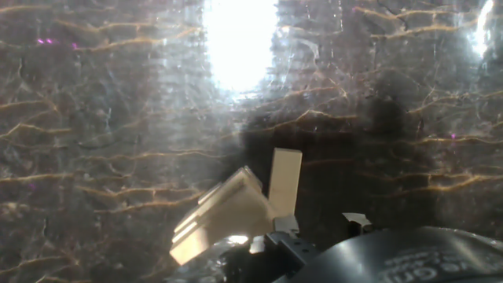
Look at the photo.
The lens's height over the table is 32.2cm.
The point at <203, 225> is 6.6cm above the table.
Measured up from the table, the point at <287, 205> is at 2.9cm.
